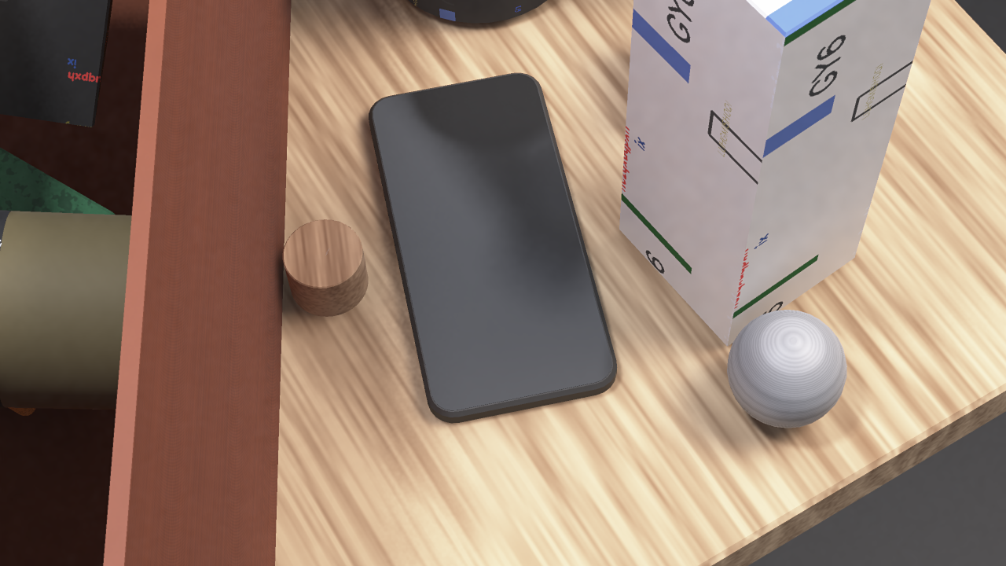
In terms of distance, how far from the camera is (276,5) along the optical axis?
686mm

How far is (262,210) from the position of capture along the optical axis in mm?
620

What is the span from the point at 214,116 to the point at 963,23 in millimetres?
350

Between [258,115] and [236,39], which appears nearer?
[236,39]

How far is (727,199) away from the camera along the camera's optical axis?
576mm

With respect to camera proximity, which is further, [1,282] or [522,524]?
[522,524]

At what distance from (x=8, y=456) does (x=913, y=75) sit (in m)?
0.392

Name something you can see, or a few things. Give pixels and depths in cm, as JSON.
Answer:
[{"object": "cylinder", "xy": [325, 267], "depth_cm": 64.4}, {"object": "phone", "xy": [490, 249], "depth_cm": 66.3}]

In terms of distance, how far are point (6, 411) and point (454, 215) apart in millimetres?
185

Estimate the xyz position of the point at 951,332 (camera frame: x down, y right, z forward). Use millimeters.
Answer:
(19, 170, 649)

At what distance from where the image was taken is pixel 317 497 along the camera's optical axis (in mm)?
622

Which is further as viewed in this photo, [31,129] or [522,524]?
[31,129]

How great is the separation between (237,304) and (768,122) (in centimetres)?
17.9

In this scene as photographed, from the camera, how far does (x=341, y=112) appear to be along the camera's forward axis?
70.7 cm

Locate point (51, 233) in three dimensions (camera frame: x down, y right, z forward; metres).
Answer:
(-0.015, -0.133, 0.505)

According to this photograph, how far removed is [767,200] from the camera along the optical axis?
56.5 centimetres

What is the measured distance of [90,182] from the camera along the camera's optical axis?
2.262 feet

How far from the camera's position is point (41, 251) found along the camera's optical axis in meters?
0.500
